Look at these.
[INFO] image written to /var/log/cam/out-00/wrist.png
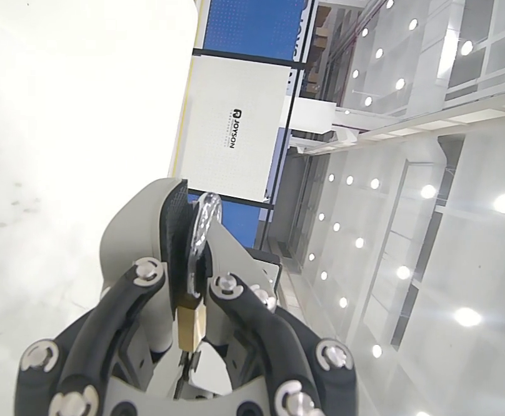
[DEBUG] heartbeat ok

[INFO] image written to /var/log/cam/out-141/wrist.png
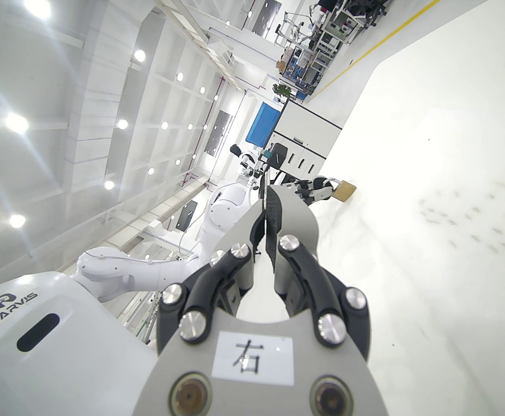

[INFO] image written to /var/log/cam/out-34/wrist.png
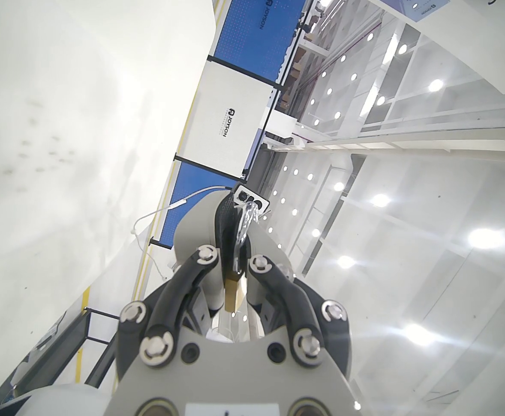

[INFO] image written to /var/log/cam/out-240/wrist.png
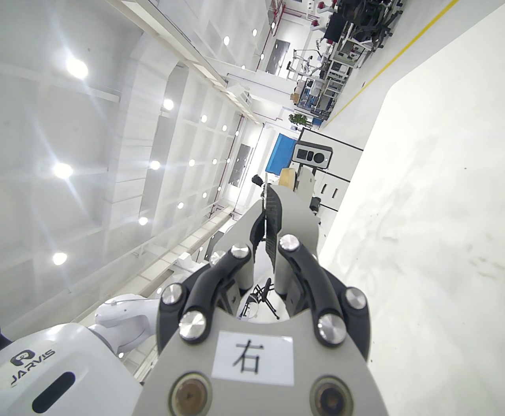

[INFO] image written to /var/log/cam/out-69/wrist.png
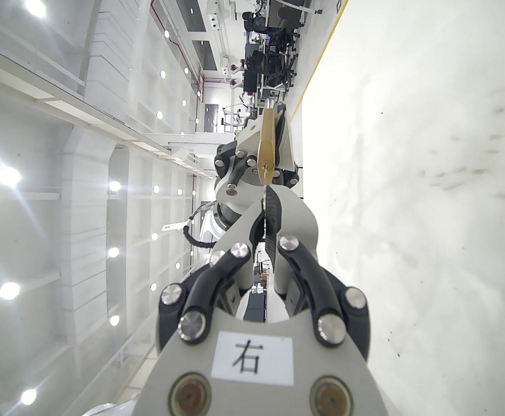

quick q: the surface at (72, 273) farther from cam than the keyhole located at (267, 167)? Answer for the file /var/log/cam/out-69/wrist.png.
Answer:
yep
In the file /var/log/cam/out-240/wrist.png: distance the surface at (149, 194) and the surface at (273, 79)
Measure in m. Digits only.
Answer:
3.89
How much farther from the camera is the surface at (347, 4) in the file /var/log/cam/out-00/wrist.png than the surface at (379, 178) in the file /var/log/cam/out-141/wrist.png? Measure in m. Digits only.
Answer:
5.59
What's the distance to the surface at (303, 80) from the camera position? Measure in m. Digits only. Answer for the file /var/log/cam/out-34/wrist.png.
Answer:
6.54
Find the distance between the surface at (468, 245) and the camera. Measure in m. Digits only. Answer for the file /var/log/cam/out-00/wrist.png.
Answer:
4.31
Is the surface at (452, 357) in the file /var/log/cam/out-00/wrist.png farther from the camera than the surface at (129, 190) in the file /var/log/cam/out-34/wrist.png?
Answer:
yep
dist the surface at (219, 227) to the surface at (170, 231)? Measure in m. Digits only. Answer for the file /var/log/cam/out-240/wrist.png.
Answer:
1.55
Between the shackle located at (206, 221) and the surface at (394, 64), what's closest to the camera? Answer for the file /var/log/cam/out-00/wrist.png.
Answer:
shackle located at (206, 221)
